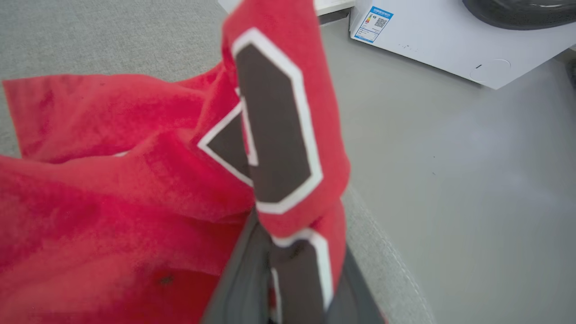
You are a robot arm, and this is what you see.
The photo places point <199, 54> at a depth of 18.0 cm.
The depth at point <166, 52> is 17.1 cm.
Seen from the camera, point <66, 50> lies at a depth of 14.9 cm.
